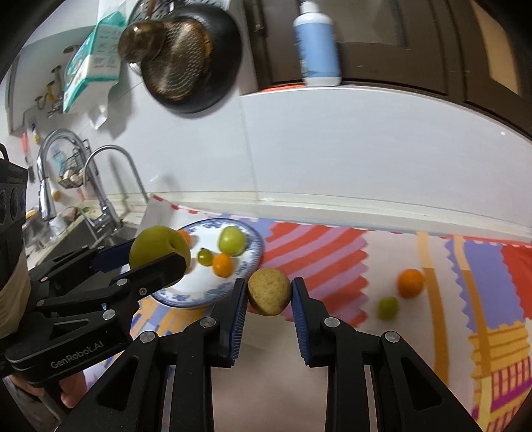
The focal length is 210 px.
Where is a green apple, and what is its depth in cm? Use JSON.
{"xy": [231, 240], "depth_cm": 32.1}
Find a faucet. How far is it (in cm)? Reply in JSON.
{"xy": [100, 222], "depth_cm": 47.3}
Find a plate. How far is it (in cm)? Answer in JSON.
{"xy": [200, 287], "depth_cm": 29.4}
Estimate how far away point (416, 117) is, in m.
0.209
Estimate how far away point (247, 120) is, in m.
0.310
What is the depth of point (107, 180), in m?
0.572
